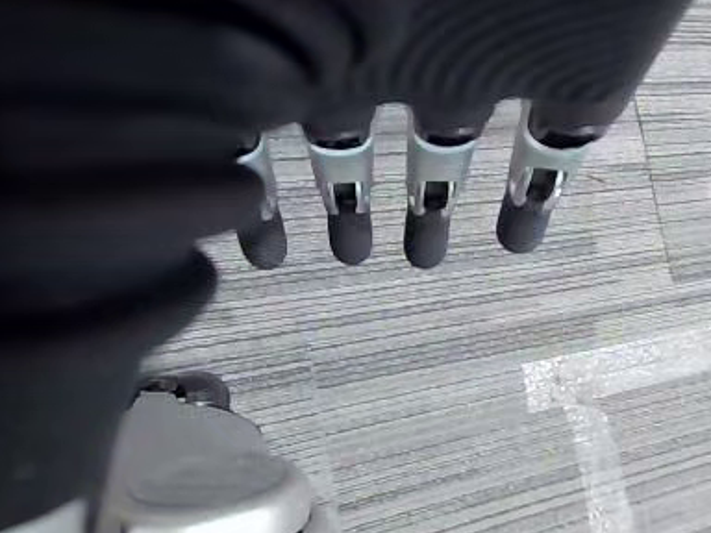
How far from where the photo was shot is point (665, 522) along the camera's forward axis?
0.63 metres

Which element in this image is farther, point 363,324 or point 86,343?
point 363,324

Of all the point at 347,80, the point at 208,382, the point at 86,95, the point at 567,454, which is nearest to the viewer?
the point at 86,95

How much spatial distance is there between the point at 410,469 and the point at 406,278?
184 mm

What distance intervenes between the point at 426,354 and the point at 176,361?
9.27 inches

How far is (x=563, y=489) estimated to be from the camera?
59.4cm

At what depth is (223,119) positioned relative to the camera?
0.06 meters

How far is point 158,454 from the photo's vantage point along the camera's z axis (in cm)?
25.6

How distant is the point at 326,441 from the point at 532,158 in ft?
1.37

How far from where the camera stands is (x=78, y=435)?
0.249 ft

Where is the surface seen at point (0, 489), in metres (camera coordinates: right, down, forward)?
(-0.045, 0.028, 0.073)

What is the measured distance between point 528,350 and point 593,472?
149mm

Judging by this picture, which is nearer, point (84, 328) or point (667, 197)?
point (84, 328)

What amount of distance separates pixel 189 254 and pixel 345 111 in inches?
1.33

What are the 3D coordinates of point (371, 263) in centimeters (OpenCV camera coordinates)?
(1.5, -0.3, 56.5)

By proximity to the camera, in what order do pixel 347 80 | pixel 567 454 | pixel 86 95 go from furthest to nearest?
pixel 567 454, pixel 347 80, pixel 86 95

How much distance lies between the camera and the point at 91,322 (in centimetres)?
6.5

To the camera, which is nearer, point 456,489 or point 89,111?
point 89,111

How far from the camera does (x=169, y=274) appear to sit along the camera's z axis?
73 mm

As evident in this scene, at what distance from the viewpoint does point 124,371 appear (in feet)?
0.25

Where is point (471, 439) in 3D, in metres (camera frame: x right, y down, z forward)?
(0.115, 0.172, 0.571)

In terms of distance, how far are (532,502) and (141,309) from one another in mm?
599

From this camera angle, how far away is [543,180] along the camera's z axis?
0.566ft
